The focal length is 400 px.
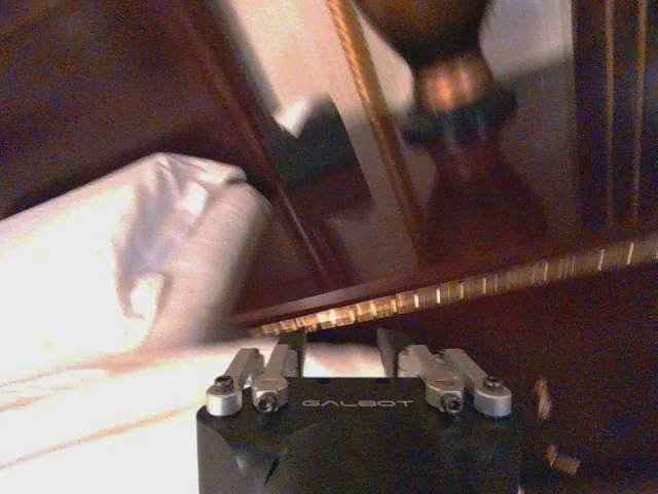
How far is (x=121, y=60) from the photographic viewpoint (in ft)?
2.328

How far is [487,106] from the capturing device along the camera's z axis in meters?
0.558

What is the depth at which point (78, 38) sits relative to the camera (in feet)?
2.273

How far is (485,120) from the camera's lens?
559 millimetres

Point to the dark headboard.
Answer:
(432, 298)
